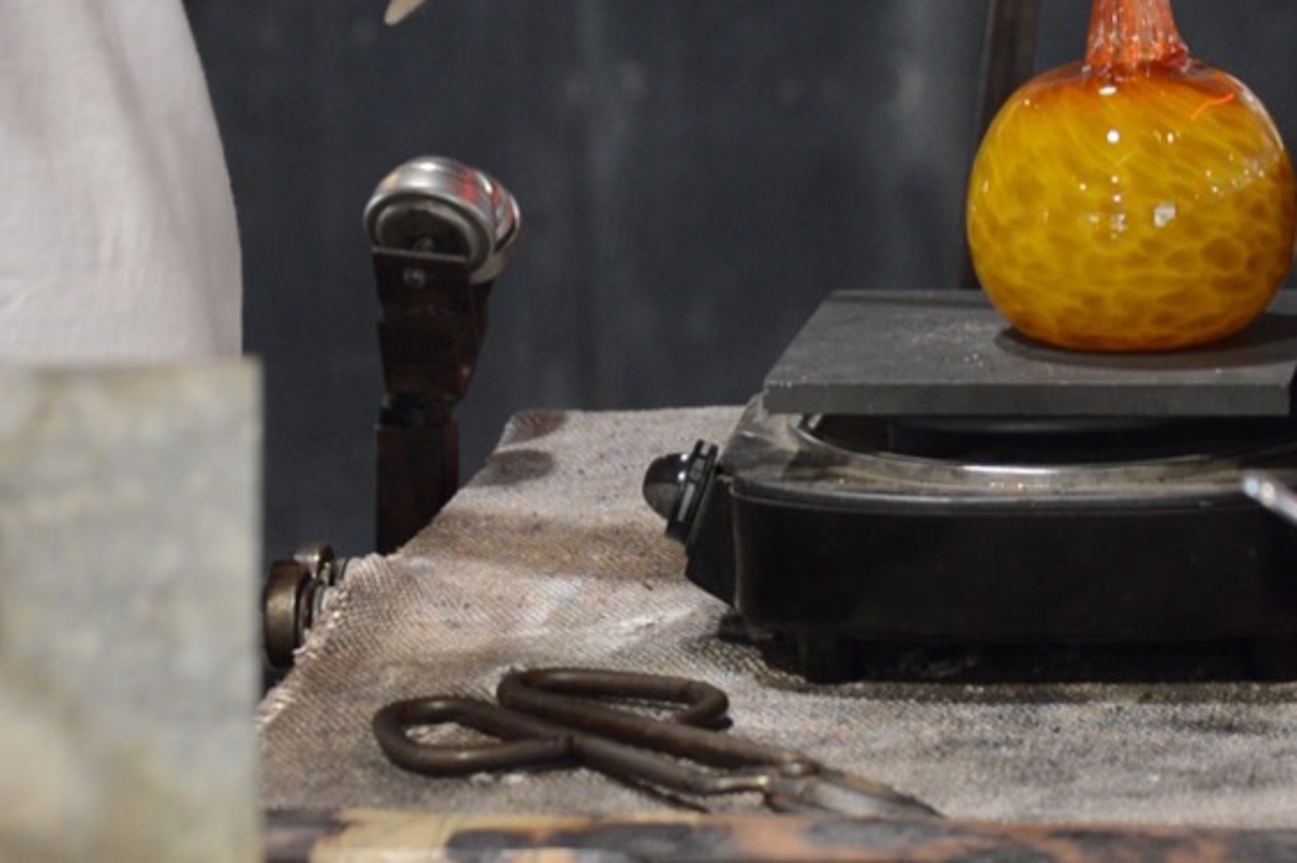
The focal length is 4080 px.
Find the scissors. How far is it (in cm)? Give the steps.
Pixel: (624, 739)
Endpoints: (379, 711), (938, 813)
Apparent size = √((938 − 379)² + (813 − 711)²) = 568 px
True size ≈ 15.1 cm
Depth = focal length × true size ÷ apparent size = 4080 × 15.1 ÷ 568 = 108.5 cm
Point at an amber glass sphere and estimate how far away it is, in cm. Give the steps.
Pixel: (1131, 208)
Endpoints: (970, 220), (1295, 194)
Apparent size = √((1295 − 970)² + (220 − 194)²) = 326 px
True size ≈ 9.6 cm
Depth = focal length × true size ÷ apparent size = 4080 × 9.6 ÷ 326 = 120.1 cm
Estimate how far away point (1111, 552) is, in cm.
115.1
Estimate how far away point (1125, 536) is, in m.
1.15
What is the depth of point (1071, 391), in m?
1.17
